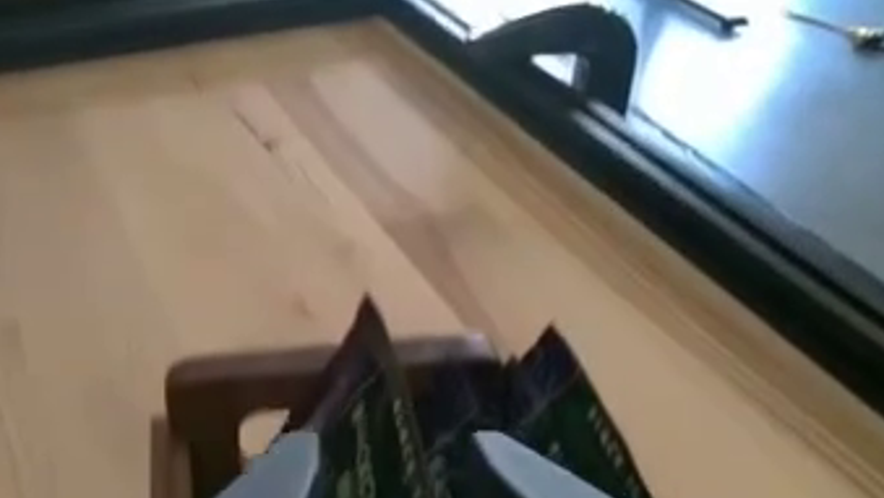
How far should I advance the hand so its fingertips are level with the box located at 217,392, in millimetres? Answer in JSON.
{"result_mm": 56}
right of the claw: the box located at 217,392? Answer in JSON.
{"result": false}
